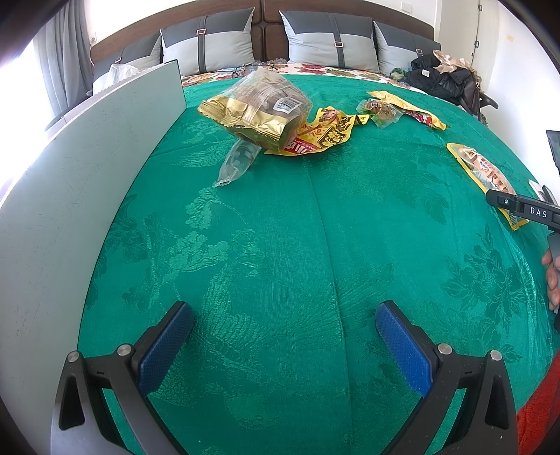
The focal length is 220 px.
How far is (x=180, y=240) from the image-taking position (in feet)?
0.46

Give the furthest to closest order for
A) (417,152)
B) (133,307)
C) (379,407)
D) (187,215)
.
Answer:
1. (417,152)
2. (187,215)
3. (133,307)
4. (379,407)

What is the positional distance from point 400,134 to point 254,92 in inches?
8.30

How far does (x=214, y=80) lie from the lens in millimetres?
699

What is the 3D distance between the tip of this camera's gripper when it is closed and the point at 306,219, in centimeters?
5.5

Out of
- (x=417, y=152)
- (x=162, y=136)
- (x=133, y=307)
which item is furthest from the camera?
(x=162, y=136)

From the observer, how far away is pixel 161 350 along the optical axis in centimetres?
7.2

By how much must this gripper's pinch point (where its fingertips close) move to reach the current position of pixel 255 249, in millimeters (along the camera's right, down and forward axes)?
(-17, -30, 5)

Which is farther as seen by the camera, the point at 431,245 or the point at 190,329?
the point at 431,245

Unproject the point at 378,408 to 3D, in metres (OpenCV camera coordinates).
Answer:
(0.049, 0.086, 0.078)

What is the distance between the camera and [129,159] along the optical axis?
172 millimetres

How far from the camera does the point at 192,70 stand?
841 mm

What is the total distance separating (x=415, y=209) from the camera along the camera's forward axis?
156mm

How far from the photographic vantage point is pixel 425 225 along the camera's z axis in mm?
145

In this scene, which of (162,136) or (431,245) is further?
(162,136)

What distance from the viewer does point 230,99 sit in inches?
5.45

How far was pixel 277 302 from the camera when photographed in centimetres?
11.5

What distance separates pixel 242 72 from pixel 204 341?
3.514ft

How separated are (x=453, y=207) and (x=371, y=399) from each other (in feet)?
0.60

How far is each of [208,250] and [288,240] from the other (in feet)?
0.18

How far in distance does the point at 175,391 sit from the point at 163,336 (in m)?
0.04

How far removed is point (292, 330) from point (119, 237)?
0.15 m

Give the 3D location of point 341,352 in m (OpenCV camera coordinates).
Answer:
(0.030, 0.058, 0.098)

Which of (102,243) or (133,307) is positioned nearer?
(133,307)

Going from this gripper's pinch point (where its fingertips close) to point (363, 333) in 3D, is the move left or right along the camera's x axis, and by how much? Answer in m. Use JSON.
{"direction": "right", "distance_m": 0.043}

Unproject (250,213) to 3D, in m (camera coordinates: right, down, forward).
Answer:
(-0.024, -0.020, 0.153)

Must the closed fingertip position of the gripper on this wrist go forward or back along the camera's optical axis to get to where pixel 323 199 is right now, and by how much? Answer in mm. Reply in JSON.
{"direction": "forward", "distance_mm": 29}
